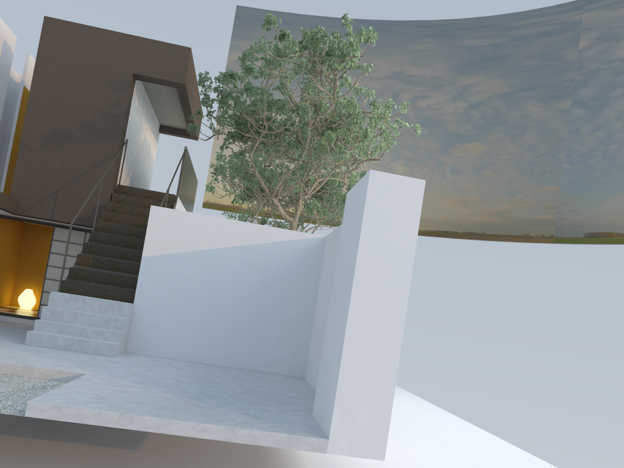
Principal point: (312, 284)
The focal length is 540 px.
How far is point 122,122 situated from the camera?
10210 mm

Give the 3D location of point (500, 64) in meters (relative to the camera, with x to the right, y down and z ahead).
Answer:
(7.21, -8.41, 20.58)

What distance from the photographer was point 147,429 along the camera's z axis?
416 cm

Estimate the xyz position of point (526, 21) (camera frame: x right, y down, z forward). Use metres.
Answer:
(8.08, -9.92, 20.29)

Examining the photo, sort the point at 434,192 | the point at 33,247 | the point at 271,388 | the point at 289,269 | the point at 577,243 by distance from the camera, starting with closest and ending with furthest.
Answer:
the point at 271,388
the point at 289,269
the point at 33,247
the point at 577,243
the point at 434,192

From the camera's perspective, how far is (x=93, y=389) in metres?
4.87

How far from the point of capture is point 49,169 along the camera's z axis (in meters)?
10.0

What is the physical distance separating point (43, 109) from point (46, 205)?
1793mm

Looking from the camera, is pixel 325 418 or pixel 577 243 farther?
pixel 577 243

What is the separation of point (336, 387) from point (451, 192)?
58.4 feet

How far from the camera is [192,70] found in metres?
11.0

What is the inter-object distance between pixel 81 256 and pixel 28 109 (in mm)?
3474

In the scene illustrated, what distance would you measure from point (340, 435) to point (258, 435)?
660mm

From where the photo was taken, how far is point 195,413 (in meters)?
4.55

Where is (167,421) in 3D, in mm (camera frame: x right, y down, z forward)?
(-1125, 1066, 4183)

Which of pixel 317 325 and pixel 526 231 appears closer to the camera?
pixel 317 325

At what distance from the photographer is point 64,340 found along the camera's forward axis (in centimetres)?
719

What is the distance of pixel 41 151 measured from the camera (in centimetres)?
999

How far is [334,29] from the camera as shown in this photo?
22.8 m

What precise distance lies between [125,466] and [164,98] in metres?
8.93

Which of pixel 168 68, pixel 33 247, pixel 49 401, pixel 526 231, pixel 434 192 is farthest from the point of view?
pixel 434 192

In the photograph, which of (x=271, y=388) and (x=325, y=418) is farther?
(x=271, y=388)

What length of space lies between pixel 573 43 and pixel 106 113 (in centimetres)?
1682
